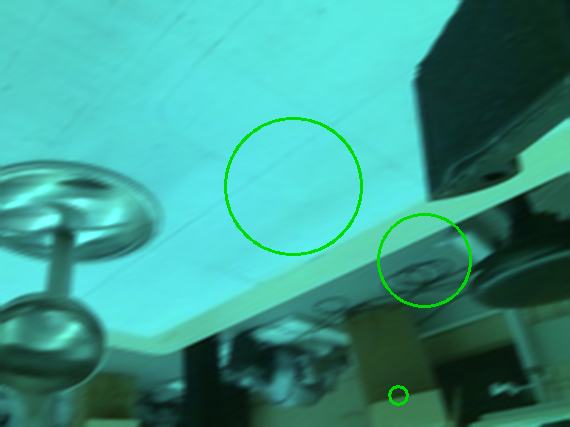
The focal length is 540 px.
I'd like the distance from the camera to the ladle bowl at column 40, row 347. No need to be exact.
29 centimetres
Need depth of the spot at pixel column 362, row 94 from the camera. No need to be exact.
33 centimetres
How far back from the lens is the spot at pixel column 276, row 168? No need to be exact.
38 centimetres
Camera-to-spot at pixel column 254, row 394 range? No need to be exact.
335 centimetres
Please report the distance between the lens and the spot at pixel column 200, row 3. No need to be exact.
26 centimetres
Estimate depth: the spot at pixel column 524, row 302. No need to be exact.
125 centimetres
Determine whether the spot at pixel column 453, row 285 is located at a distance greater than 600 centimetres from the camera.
nope
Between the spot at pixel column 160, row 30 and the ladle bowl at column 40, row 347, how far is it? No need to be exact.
19 centimetres
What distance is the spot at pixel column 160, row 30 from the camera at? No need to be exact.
27 centimetres
